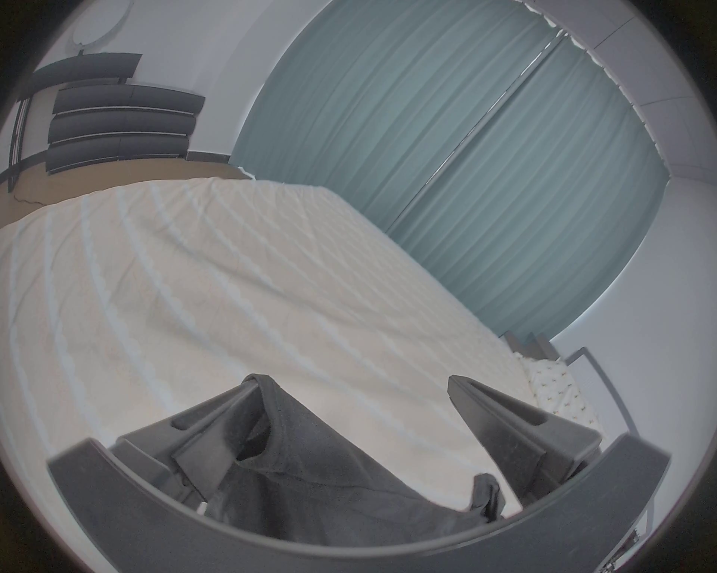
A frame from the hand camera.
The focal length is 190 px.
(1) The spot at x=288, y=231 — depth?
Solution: about 46.1 cm
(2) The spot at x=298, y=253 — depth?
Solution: about 41.9 cm
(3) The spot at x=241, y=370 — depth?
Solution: about 18.5 cm
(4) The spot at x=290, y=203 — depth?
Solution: about 58.9 cm
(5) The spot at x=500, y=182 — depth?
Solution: about 97.8 cm
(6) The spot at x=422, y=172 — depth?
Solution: about 112.4 cm
